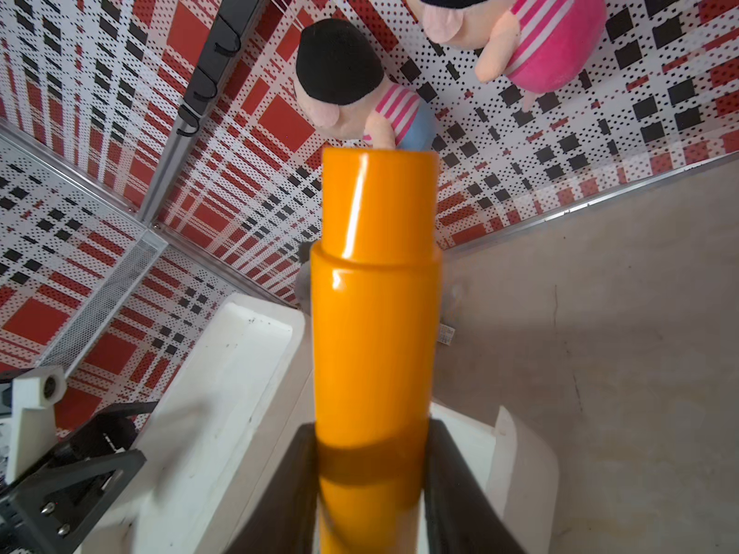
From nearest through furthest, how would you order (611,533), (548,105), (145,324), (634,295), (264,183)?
(611,533), (634,295), (548,105), (264,183), (145,324)

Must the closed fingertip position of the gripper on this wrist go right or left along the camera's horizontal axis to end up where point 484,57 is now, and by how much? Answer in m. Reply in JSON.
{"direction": "right", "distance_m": 0.095}

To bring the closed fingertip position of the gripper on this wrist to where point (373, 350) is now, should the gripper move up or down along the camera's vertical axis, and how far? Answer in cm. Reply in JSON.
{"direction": "up", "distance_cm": 3.4}

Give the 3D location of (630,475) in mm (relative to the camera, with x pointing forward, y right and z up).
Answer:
(263, 218, -155)

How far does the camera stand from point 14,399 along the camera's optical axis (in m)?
0.261

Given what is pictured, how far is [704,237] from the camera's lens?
317mm

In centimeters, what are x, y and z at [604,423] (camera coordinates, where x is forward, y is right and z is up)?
(29.2, 21.9, -12.7)

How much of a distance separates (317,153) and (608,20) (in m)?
0.381

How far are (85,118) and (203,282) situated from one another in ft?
1.370

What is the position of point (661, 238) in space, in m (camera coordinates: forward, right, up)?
(0.346, 0.323, 0.040)

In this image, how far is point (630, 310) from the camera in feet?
1.073

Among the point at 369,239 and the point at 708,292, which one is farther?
the point at 708,292

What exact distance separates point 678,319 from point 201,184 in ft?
2.483

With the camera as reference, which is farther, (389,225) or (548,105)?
(548,105)

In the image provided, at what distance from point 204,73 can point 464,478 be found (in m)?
0.507

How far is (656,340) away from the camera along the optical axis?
0.976 ft

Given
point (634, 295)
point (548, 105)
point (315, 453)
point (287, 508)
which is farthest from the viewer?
point (548, 105)

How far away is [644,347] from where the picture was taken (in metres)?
0.301

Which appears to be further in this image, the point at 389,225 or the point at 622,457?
the point at 622,457

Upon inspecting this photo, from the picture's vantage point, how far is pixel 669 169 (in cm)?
37.7

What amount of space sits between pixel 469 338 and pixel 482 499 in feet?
1.354

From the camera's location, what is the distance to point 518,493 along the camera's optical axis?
0.195 meters

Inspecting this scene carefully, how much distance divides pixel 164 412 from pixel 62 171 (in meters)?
0.663

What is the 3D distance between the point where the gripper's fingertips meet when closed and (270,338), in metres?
0.283

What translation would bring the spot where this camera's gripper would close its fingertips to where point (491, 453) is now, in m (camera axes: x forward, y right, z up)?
(0.120, 0.084, -0.063)

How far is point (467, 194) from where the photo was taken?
503mm

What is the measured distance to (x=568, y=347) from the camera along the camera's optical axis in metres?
0.349
